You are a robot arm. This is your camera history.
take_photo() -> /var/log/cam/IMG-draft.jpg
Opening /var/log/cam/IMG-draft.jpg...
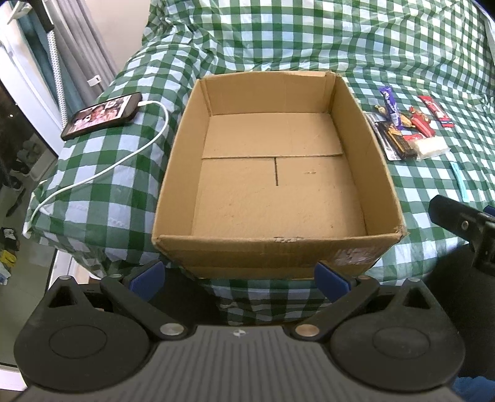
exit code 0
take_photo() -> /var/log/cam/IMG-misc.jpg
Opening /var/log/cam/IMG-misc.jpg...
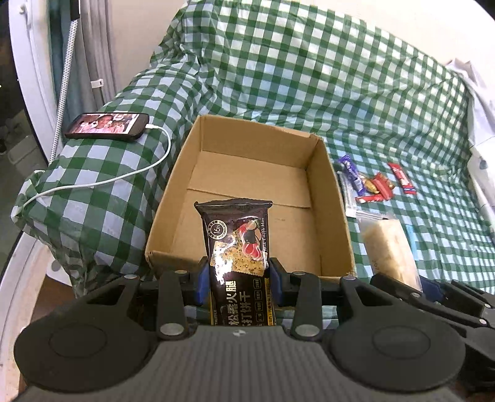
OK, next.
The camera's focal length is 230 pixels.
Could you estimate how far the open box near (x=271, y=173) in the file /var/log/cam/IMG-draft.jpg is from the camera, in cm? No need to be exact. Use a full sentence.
The distance between the lens and the open box near (x=271, y=173) in the file /var/log/cam/IMG-draft.jpg is 37 centimeters.
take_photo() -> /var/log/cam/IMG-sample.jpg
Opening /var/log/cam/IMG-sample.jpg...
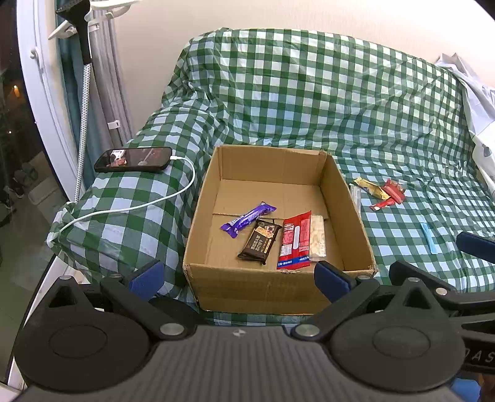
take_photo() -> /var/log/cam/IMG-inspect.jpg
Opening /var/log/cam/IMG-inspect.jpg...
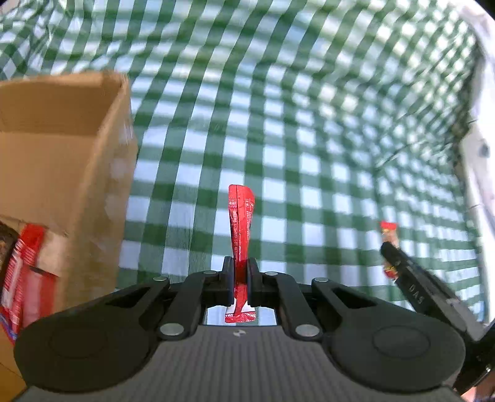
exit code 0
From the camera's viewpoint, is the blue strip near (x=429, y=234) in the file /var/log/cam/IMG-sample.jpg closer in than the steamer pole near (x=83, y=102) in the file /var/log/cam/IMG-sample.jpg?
Yes.
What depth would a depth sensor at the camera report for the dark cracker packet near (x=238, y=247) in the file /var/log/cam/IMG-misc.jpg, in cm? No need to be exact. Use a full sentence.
From the look of it, the dark cracker packet near (x=238, y=247) in the file /var/log/cam/IMG-misc.jpg is 14 centimeters from the camera.
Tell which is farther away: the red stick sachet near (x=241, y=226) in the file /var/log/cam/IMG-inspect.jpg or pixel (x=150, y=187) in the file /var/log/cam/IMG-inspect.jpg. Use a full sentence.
Between the red stick sachet near (x=241, y=226) in the file /var/log/cam/IMG-inspect.jpg and pixel (x=150, y=187) in the file /var/log/cam/IMG-inspect.jpg, the more distant from the lens is pixel (x=150, y=187) in the file /var/log/cam/IMG-inspect.jpg.
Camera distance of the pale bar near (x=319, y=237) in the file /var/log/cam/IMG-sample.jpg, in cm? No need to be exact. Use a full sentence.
The pale bar near (x=319, y=237) in the file /var/log/cam/IMG-sample.jpg sits 41 centimeters from the camera.
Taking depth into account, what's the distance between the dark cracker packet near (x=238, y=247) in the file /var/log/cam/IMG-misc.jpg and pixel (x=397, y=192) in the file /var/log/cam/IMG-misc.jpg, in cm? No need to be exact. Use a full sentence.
From the dark cracker packet near (x=238, y=247) in the file /var/log/cam/IMG-misc.jpg to pixel (x=397, y=192) in the file /var/log/cam/IMG-misc.jpg it is 65 centimeters.
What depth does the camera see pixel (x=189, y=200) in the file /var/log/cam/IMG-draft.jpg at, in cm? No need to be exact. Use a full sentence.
Pixel (x=189, y=200) in the file /var/log/cam/IMG-draft.jpg is at a depth of 33 centimeters.
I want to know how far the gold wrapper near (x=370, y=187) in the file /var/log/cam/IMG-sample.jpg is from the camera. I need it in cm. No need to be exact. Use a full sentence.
The gold wrapper near (x=370, y=187) in the file /var/log/cam/IMG-sample.jpg has a depth from the camera of 59 centimeters.
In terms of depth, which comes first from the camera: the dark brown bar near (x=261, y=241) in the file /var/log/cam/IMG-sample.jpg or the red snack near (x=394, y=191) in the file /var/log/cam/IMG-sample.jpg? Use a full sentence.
Of the two, the dark brown bar near (x=261, y=241) in the file /var/log/cam/IMG-sample.jpg and the red snack near (x=394, y=191) in the file /var/log/cam/IMG-sample.jpg, the one nearest the camera is the dark brown bar.
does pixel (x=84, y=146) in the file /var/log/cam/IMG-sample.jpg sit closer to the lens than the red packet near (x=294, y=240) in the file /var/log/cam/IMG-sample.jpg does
No.
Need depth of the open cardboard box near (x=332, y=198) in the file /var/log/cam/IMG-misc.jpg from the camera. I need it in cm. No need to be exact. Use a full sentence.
The distance from the camera to the open cardboard box near (x=332, y=198) in the file /var/log/cam/IMG-misc.jpg is 38 centimeters.
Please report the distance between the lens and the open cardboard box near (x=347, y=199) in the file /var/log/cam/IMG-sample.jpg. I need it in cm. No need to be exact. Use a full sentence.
The range from the camera to the open cardboard box near (x=347, y=199) in the file /var/log/cam/IMG-sample.jpg is 40 centimeters.
